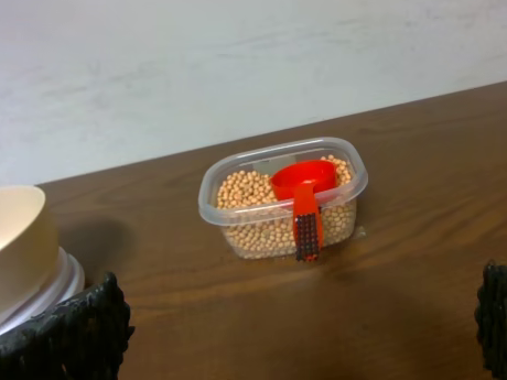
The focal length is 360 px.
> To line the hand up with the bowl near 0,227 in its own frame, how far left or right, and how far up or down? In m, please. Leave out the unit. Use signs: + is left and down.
[0.302, 0.124]
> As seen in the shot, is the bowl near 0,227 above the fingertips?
yes
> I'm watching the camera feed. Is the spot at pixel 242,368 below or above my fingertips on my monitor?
below
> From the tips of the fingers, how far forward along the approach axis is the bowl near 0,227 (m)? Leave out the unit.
0.235
